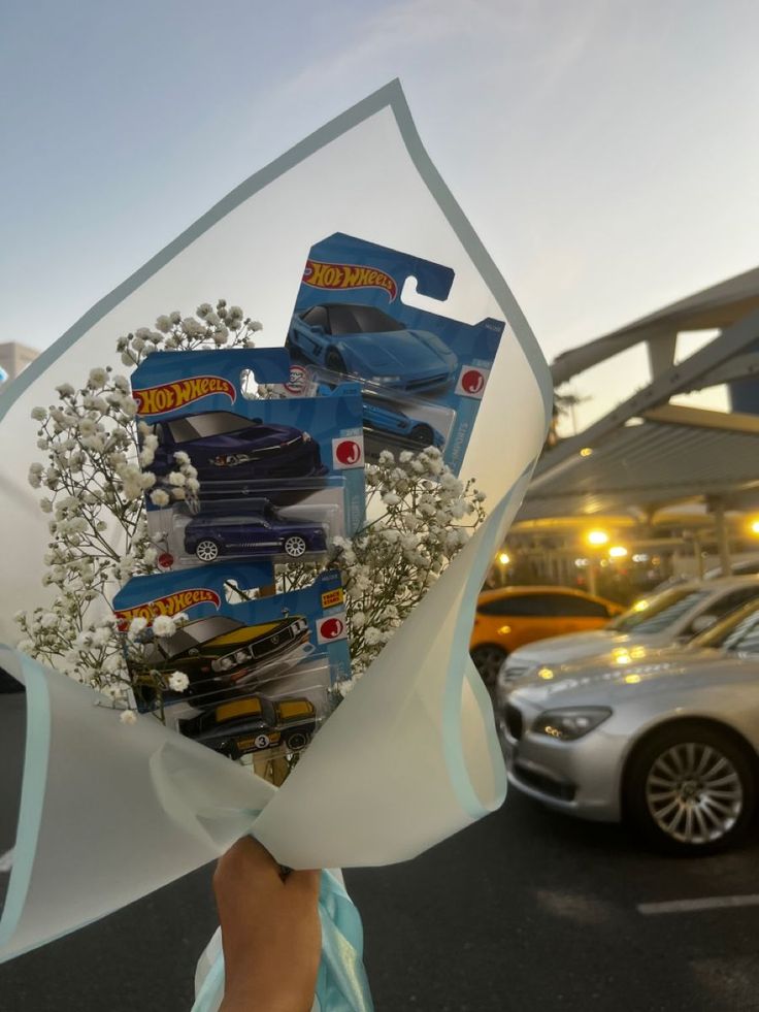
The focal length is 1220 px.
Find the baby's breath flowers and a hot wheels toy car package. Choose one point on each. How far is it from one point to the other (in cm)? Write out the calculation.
Baby's breath flowers: at (127, 547), depth: about 58.1 cm
Hot wheels toy car package: at (393, 344), depth: about 61.5 cm
Offset in the image plane: about 16.3 cm
Depth offset = 61.5 - 58.1 = 3.4 cm
Total distance = sqrt(offset in the image plane^2 + depth offset^2) = sqrt(16.3^2 + 3.4^2) = 16.7 cm
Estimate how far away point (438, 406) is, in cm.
61.3
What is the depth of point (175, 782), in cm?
54.2
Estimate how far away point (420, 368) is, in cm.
61.1
